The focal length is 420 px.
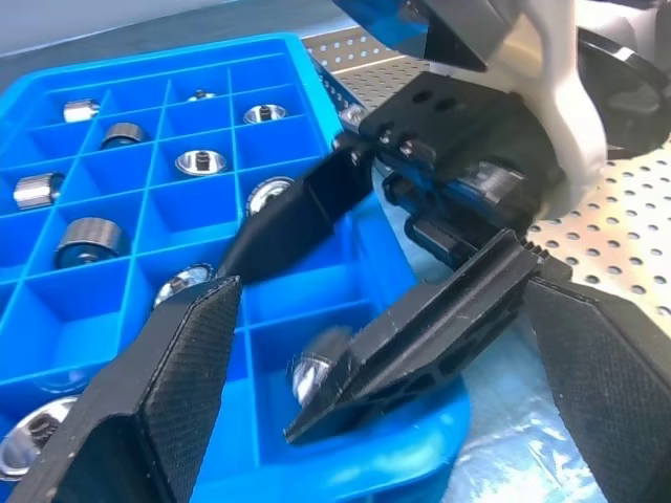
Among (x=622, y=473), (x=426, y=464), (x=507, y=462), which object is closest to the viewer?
(x=622, y=473)

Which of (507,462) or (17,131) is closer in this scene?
(507,462)

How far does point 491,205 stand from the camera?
11.1 centimetres

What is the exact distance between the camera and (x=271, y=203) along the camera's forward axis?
0.15 m

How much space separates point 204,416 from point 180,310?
0.069 ft

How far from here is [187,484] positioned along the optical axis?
70mm

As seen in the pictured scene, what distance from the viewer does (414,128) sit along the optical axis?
128 mm

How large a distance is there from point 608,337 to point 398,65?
1.610 feet

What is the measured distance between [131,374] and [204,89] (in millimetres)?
286

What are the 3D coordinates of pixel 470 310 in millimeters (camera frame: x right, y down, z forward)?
(35, 16, 107)

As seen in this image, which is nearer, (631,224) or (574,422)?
(574,422)

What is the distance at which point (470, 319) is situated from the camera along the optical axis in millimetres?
105

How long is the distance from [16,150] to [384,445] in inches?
10.94

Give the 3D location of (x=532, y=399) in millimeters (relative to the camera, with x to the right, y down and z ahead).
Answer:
(87, 66, 180)

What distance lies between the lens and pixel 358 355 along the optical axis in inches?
4.01

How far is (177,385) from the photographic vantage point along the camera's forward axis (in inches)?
2.69

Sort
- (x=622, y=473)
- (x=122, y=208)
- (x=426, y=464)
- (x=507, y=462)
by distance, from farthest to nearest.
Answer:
(x=122, y=208) → (x=507, y=462) → (x=426, y=464) → (x=622, y=473)

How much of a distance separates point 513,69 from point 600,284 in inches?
6.89

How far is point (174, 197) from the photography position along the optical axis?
0.730 ft

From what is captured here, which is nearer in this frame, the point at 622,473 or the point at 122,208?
the point at 622,473

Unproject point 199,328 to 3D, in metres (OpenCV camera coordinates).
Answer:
(-0.026, 0.015, 0.079)

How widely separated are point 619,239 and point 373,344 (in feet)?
0.75

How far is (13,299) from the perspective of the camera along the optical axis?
0.568 ft
